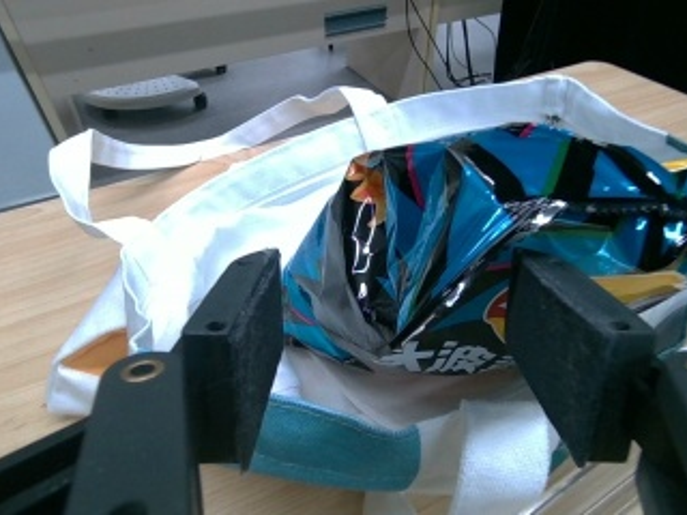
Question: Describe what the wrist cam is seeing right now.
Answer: Two black gripper fingers are positioned over an open white and teal fabric bag on a light wood table. A shiny, mostly blue and black crinkly package sits inside the bag. Behind the table there are pale furniture panels, some cables and part of a wheeled base on a grey floor.

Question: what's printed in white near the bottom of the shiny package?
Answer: There are white East Asian characters printed on it.

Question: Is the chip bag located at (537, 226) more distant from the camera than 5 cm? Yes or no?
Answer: yes

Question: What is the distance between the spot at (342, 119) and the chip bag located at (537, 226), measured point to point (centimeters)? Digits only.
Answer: 27.5

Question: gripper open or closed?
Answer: Open, fingers apart.

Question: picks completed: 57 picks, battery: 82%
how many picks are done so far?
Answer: 57 picks have been completed.

